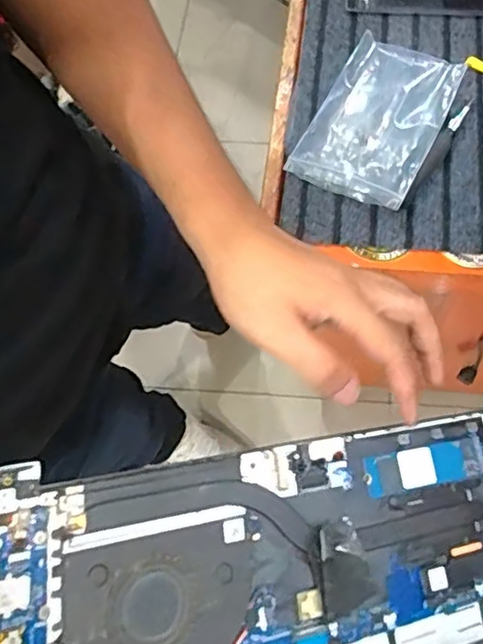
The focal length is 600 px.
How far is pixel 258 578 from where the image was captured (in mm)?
341

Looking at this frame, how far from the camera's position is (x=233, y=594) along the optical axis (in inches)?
13.27

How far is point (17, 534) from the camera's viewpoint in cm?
32.9

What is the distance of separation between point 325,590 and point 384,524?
4.8 cm

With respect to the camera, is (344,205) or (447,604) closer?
(447,604)

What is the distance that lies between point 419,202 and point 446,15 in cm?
24.0

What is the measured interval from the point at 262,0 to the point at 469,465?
1.663 meters

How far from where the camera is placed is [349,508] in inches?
14.16

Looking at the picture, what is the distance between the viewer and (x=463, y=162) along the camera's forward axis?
566 mm

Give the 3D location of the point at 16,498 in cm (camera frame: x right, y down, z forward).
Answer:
(-10.5, 8.0, 33.4)

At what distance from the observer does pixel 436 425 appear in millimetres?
387

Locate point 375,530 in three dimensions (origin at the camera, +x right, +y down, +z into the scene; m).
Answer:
(0.078, 0.114, 0.359)

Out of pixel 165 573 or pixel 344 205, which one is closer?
pixel 165 573

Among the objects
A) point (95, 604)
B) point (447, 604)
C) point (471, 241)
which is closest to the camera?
point (95, 604)

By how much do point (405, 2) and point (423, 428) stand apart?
499 millimetres

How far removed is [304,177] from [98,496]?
1.204 feet

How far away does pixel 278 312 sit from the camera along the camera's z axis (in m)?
0.331

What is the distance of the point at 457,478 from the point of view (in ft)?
1.246

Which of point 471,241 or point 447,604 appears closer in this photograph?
point 447,604

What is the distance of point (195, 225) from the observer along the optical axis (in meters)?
0.346

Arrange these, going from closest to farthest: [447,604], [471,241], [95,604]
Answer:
[95,604] < [447,604] < [471,241]

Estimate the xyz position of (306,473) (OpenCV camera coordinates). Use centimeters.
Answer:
(4.0, 8.3, 36.4)

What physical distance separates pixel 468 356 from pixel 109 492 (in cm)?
75.4
